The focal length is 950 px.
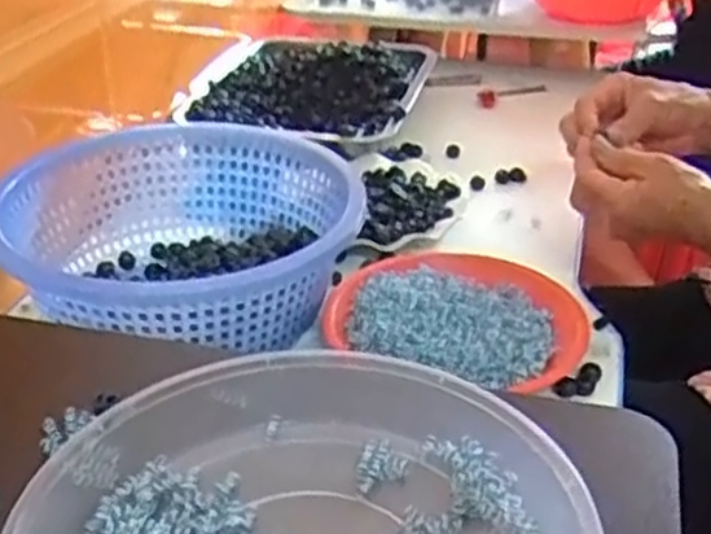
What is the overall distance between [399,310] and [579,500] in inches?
13.15

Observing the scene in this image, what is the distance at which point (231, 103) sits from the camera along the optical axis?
109.1cm

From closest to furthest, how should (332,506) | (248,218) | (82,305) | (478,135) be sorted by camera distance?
(332,506), (82,305), (248,218), (478,135)

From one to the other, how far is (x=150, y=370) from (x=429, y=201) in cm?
43.1

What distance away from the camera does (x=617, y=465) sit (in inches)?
18.35

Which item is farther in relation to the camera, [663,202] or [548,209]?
[548,209]

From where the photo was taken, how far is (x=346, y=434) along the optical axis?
486mm

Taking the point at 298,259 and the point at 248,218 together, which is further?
the point at 248,218

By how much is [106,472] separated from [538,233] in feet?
1.792

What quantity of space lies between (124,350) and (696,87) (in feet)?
1.795

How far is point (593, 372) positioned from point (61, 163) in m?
0.458

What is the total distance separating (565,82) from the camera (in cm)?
124.3

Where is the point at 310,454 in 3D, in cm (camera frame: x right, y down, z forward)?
(-2.3, 9.4, 48.1)

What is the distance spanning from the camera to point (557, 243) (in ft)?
2.907

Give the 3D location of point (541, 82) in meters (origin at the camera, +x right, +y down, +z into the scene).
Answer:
(0.249, -0.246, 1.270)

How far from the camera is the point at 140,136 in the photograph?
2.765 ft

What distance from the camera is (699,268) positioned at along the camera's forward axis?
0.928 meters

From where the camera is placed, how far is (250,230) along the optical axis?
2.866 ft

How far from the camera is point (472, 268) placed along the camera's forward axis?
0.796 metres

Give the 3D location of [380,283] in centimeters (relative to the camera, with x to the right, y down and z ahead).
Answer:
(2.0, 1.3, 76.3)

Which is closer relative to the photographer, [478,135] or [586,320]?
[586,320]

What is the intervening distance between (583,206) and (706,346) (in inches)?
14.72

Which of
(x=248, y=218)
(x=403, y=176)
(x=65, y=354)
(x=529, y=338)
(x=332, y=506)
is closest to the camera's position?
(x=332, y=506)
